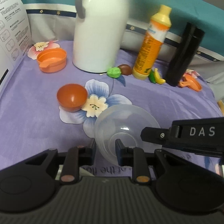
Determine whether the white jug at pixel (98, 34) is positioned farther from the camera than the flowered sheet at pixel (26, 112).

Yes.

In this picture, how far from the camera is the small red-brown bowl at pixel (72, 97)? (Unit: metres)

Roughly 0.269 m.

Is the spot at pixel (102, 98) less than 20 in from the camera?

Yes.

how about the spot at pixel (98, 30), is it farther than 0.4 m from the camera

No.

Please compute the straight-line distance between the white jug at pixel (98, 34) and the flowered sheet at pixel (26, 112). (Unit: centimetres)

Roughly 24.9 cm.

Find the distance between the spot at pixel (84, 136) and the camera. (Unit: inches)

Roughly 9.4 in.

